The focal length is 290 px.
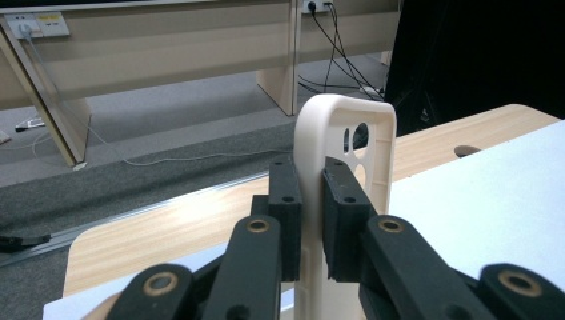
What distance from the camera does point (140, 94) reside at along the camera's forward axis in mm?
2106

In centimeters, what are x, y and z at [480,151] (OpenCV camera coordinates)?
(29.0, -1.3, 41.9)

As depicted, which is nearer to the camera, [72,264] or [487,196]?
[72,264]

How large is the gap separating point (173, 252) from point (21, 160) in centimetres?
171.6

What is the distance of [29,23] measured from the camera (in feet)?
3.570

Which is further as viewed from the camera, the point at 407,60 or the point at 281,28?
the point at 281,28

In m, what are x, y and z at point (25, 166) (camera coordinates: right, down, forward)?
(-1.306, 0.029, 1.462)

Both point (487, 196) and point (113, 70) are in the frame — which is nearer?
point (487, 196)

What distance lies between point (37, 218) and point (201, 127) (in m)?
0.886

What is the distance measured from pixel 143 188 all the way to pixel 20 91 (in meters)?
0.637

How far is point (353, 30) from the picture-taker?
1650 mm

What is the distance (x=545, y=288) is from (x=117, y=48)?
1.532m

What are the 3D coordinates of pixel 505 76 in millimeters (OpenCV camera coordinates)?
(845, -316, 1084)

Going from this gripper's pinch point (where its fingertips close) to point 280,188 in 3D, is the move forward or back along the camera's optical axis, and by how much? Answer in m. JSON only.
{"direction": "back", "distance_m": 0.027}

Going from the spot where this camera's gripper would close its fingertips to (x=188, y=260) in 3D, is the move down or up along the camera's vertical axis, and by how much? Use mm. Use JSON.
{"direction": "down", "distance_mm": 90}

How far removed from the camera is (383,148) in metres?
0.186

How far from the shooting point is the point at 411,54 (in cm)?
131.1

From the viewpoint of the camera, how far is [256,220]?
7.3cm

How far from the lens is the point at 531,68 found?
1.001 metres

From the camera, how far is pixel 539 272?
27.1cm

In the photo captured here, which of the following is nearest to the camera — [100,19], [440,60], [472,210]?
[472,210]

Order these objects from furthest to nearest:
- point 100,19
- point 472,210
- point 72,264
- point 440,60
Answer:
point 440,60 → point 100,19 → point 472,210 → point 72,264

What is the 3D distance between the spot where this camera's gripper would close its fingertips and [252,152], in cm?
144.7

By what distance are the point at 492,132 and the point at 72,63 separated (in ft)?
4.964

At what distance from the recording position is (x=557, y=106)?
0.960 m

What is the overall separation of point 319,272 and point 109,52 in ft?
4.880

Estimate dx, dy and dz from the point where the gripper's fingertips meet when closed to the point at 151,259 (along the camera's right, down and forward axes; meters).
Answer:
(-0.148, 0.097, 0.191)
